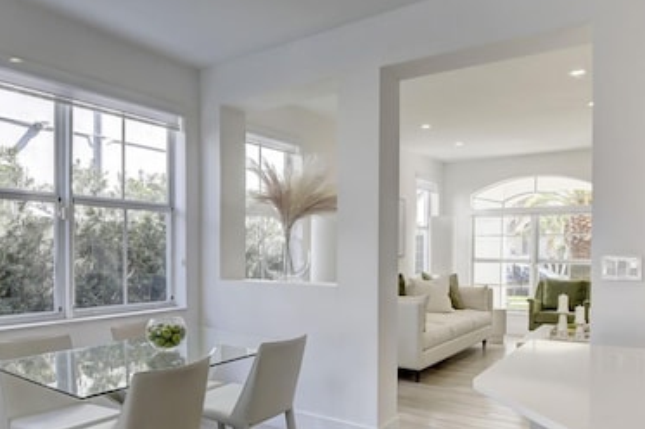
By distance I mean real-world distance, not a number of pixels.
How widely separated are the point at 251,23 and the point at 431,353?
11.5ft

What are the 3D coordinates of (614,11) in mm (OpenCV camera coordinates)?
(1315, -916, 2656)

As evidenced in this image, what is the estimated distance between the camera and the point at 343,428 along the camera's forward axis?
11.0 feet

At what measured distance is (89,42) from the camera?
338 cm

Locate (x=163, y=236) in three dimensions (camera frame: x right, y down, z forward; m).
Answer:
(-1.27, 0.17, 4.02)

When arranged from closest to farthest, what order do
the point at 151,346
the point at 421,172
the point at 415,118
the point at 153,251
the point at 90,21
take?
the point at 151,346 < the point at 90,21 < the point at 153,251 < the point at 415,118 < the point at 421,172

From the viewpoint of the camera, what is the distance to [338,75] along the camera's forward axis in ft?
11.8

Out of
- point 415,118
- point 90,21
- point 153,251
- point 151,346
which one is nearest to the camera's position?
point 151,346

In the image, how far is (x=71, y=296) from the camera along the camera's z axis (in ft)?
10.6

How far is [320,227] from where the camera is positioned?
5.13 m

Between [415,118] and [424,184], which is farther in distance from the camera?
[424,184]

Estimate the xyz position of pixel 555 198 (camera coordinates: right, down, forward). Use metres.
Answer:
(3.52, -0.22, 8.55)

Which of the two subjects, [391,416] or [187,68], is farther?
[187,68]

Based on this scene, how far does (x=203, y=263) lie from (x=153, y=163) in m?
0.89

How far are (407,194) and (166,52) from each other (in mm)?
4817

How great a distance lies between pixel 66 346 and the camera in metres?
2.74

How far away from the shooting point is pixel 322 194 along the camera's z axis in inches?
169

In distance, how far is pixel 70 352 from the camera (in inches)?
99.8

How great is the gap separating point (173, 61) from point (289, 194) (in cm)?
136

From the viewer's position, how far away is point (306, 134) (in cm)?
566

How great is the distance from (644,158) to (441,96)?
2.96 meters

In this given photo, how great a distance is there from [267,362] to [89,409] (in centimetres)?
96

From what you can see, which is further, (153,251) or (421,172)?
(421,172)
